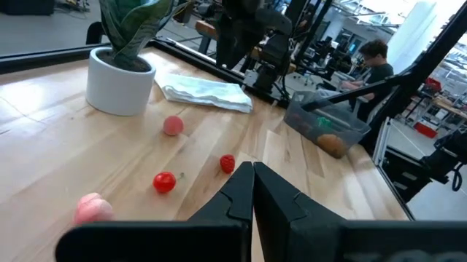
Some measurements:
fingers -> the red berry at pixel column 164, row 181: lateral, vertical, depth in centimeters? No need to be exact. 9 cm left, 9 cm down, 14 cm forward
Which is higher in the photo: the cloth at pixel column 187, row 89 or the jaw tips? the cloth at pixel column 187, row 89
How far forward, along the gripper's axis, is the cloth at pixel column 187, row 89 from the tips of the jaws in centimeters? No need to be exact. around 42 cm
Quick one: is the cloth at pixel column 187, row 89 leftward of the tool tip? yes
